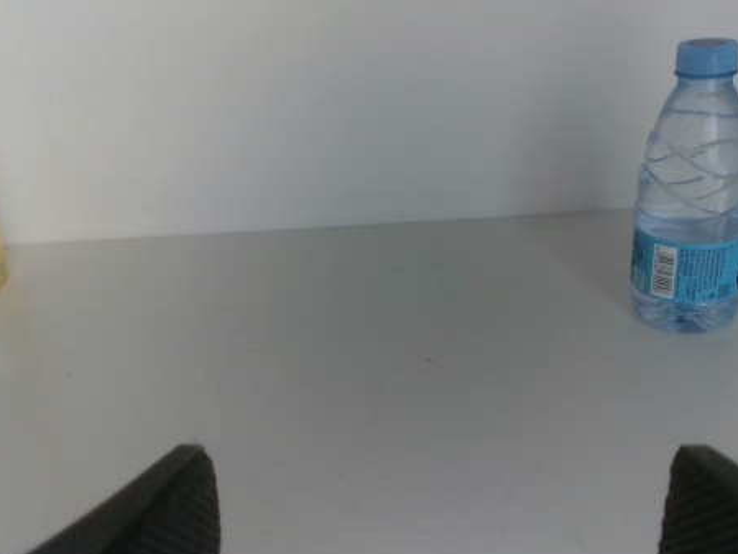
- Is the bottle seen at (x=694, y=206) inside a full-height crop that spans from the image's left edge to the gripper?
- No.
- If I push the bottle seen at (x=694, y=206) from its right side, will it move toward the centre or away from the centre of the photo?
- Toward the centre.
